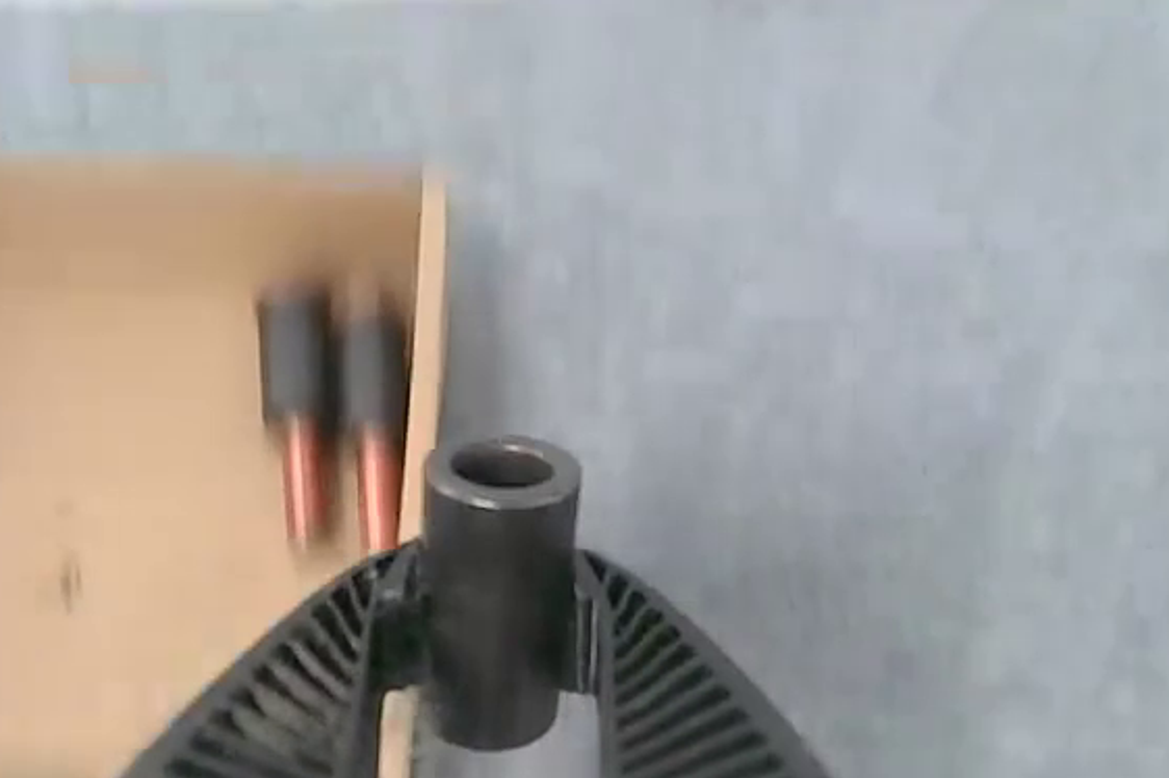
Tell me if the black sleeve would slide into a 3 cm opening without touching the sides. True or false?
True
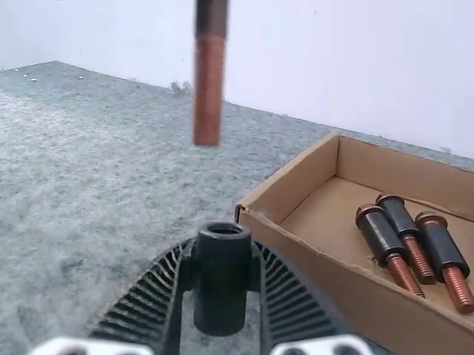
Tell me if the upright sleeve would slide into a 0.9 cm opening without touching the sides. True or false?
False
